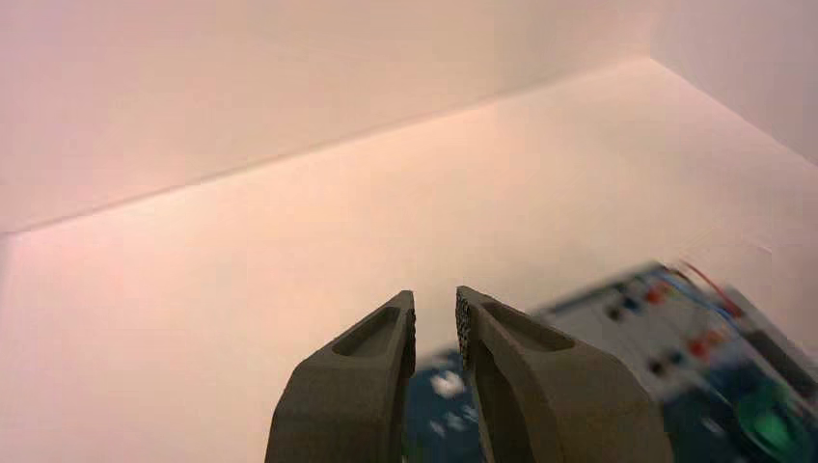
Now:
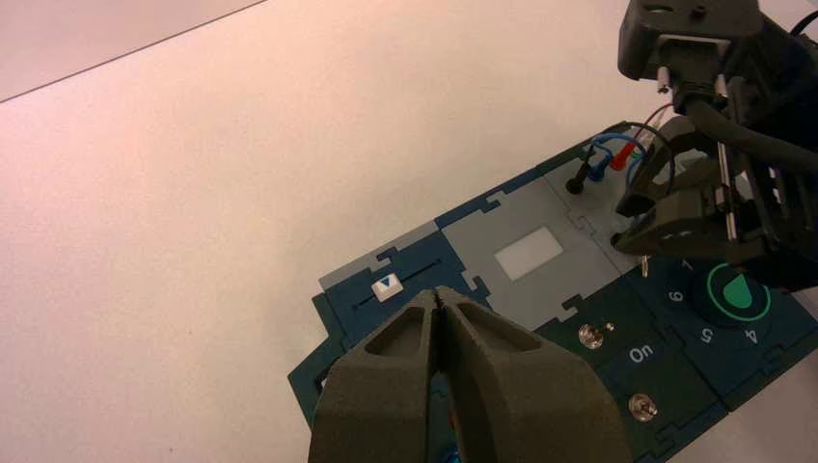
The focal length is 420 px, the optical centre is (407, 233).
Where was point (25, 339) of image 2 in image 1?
[125, 393]
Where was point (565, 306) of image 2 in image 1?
hidden
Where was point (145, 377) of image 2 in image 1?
[217, 443]
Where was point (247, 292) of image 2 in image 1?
hidden
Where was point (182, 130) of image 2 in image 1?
[280, 231]
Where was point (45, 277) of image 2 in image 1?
[151, 341]
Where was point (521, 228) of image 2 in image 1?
hidden
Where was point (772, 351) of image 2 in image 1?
out of view
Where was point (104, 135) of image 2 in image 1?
[217, 229]
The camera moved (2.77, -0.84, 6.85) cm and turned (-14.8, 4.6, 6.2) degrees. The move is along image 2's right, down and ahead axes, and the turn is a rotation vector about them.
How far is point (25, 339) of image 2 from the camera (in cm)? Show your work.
In image 1: (125, 393)
Lens distortion: small
Corrected for the turn = (125, 393) rotated by (14.8, -4.6, -6.2) degrees = (109, 313)
Disparity in x = 109 - 25 = 84 px
Pixels from centre = 109 - 407 = -298 px
Depth = (focal length * move right - pixels from centre * move ahead) / disparity = (420 * 2.77 - (-298) * 6.85) / 84 = (1163.4 - (-2041.3)) / 84 = 3204.7 / 84 = 38.2 cm
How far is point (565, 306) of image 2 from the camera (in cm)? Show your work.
In image 1: hidden, so can't triangulate
Estimated depth ~ 30.3 cm
